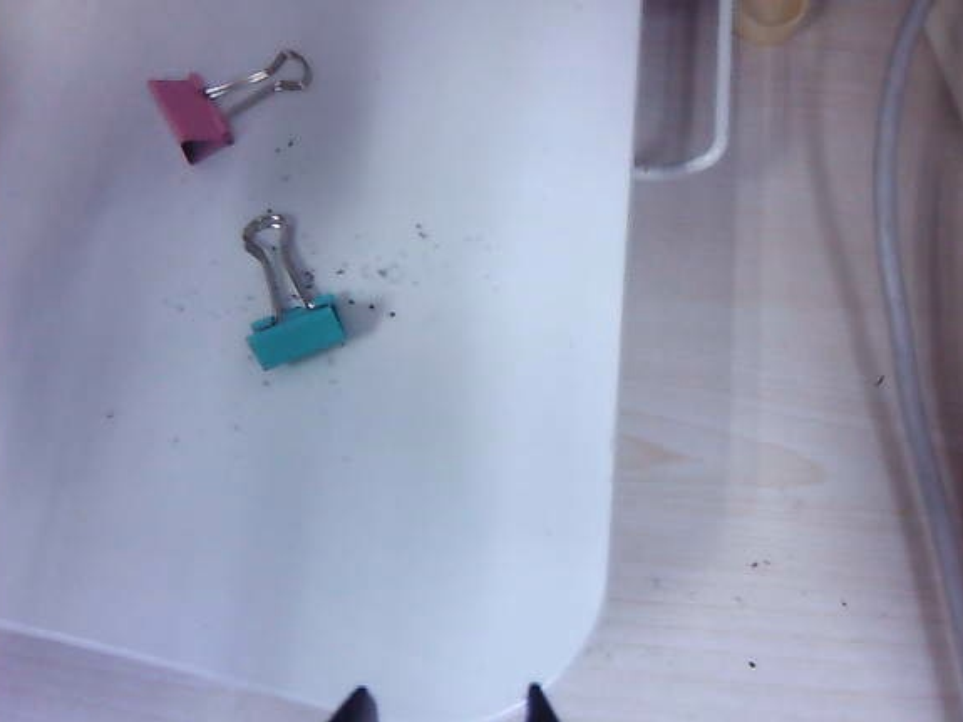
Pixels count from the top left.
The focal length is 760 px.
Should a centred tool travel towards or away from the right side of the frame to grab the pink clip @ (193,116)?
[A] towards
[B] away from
B
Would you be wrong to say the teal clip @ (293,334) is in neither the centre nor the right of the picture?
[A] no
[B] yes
A
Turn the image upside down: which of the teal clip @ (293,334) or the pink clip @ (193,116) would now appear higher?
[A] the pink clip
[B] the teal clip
B
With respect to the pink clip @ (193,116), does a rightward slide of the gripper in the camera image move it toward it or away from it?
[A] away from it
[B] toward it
A
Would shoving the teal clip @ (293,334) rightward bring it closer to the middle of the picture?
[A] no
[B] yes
B
